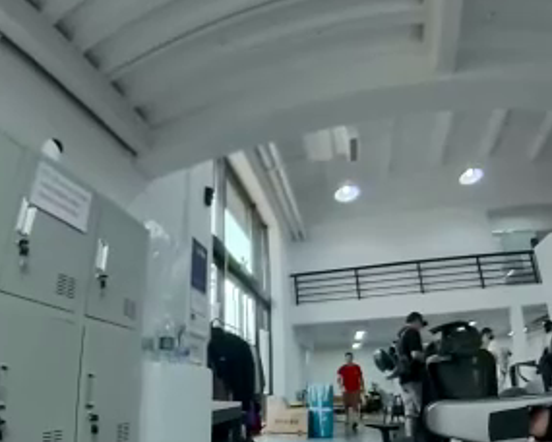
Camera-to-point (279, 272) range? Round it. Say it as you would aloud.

Twenty-one feet

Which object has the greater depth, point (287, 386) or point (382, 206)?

Point (382, 206)

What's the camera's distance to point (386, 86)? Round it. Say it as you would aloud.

Five feet

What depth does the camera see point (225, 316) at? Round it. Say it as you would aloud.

Twelve feet

